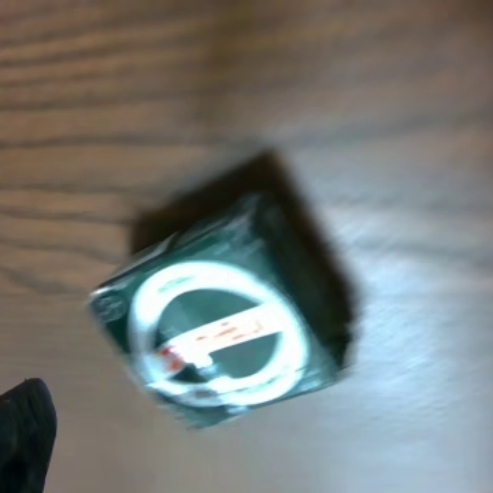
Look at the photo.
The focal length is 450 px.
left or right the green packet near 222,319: Left
